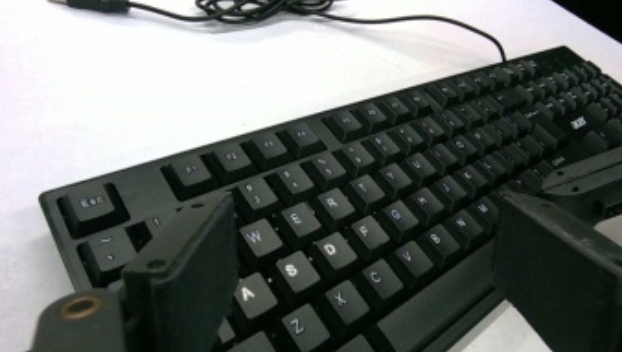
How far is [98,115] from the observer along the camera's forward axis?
20.5 cm

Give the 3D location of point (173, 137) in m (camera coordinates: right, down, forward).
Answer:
(-0.069, -0.019, 0.207)

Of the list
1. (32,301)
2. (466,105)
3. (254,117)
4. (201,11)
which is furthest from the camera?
(201,11)

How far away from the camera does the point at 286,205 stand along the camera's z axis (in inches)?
6.75

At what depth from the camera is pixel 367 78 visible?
0.940ft

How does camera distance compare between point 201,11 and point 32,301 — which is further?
point 201,11

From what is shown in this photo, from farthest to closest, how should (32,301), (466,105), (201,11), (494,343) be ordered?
(201,11), (466,105), (494,343), (32,301)

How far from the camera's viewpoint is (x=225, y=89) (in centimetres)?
24.2

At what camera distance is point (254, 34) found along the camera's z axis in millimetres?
291

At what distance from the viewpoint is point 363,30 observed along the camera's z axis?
33.6 cm

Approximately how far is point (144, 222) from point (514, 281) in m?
0.122

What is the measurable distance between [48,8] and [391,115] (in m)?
0.219

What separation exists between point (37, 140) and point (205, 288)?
156mm

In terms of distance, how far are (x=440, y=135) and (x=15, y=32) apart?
24.6 cm

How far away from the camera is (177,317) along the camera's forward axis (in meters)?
0.064

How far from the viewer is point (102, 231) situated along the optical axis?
14.3 centimetres

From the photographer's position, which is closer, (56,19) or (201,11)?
(56,19)

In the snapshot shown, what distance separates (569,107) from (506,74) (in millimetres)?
54

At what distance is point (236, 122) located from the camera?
8.86 inches

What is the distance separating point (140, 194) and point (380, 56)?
0.220 metres

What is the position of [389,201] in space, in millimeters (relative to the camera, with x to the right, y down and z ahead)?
(37, 12, 186)

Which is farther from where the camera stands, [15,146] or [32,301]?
[15,146]

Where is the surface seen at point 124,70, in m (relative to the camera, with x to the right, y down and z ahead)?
(-0.105, -0.059, 0.232)
